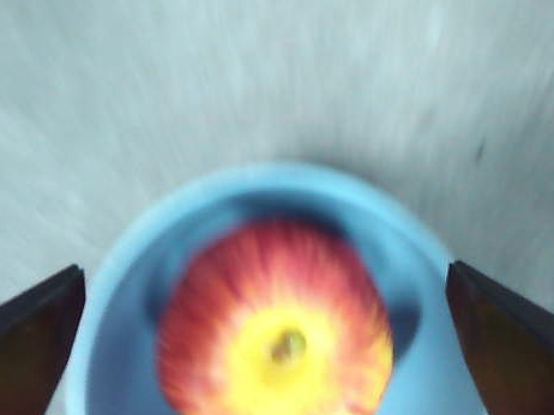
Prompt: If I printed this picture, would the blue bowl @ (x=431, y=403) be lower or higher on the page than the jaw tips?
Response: lower

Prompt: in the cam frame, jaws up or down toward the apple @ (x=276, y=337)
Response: down

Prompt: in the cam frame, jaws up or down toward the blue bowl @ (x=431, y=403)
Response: down

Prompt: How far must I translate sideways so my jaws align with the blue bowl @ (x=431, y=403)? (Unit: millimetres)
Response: 52mm to the right

